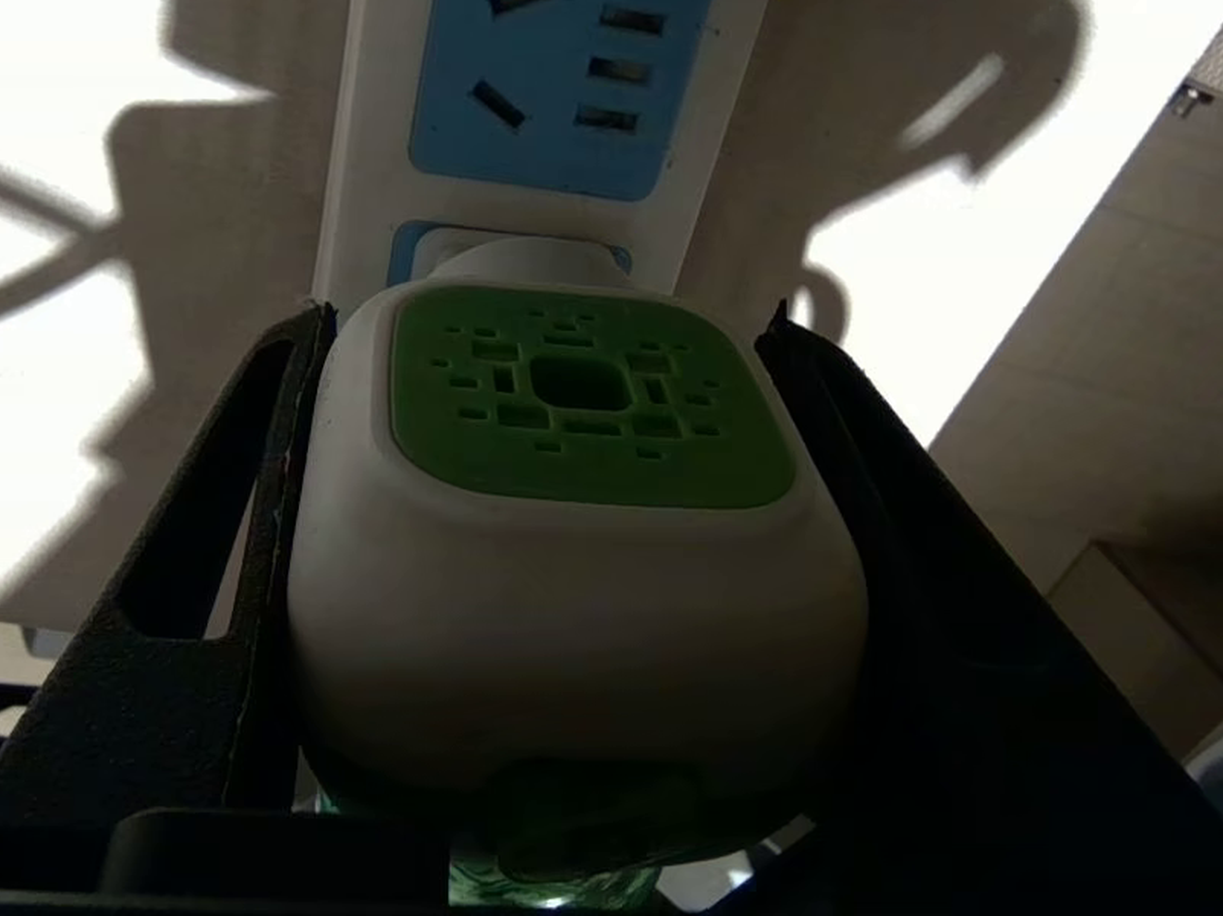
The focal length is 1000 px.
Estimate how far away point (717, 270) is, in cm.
18.0
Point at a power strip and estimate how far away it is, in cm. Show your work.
Location: (554, 48)
Edges: (348, 40), (737, 88)
Apparent size = sqrt((737 - 348)^2 + (88 - 40)^2) = 392 px
Actual size ≈ 4.6 cm
Depth = focal length * actual size / apparent size = 1000 * 4.6 / 392 = 11.7 cm
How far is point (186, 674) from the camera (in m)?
0.073
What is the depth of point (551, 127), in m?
0.118
